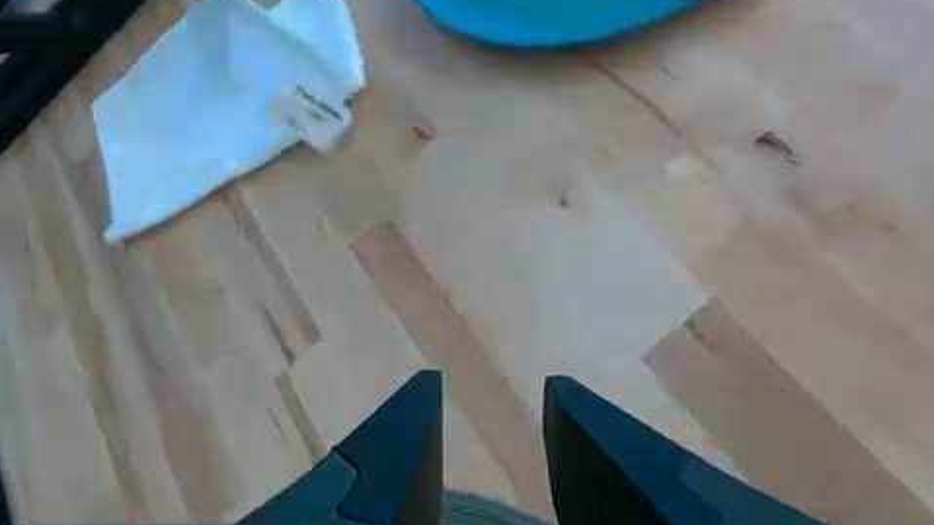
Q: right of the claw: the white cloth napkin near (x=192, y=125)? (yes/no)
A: No.
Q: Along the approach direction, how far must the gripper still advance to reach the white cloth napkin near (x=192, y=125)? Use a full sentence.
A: To be level with the white cloth napkin near (x=192, y=125), the gripper must still advance 15.4 in.
